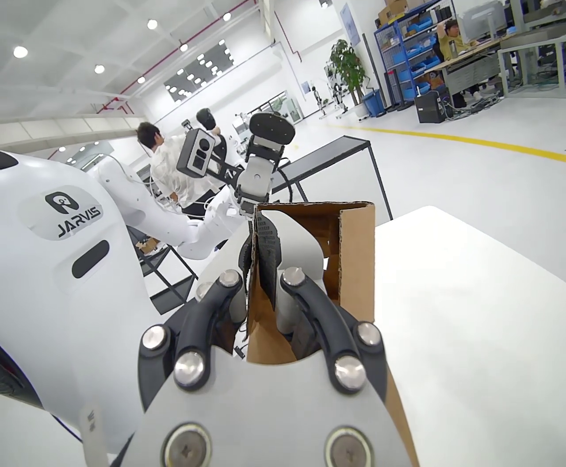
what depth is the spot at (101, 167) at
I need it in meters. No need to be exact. 0.42 meters
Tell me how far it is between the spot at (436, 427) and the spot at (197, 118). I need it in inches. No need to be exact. 99 inches
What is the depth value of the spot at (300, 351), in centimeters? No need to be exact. 8 centimeters
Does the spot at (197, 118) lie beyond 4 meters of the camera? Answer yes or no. no
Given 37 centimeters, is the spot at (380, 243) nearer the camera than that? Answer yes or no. no
